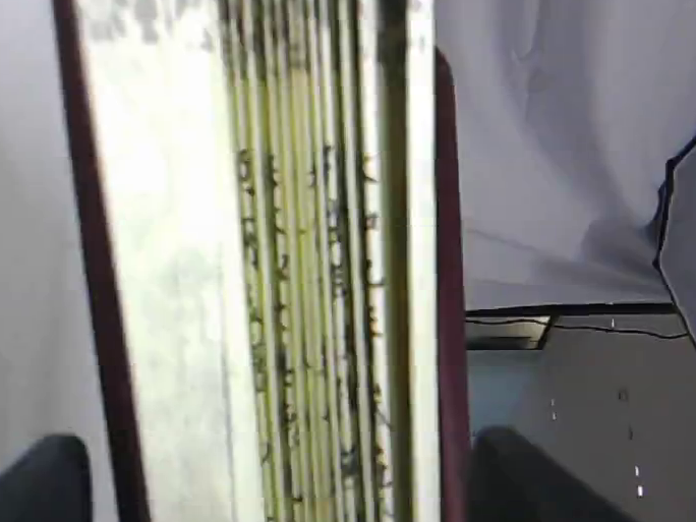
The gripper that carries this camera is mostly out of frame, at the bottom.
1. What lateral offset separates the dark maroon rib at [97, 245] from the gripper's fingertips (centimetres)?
left: 2.1cm
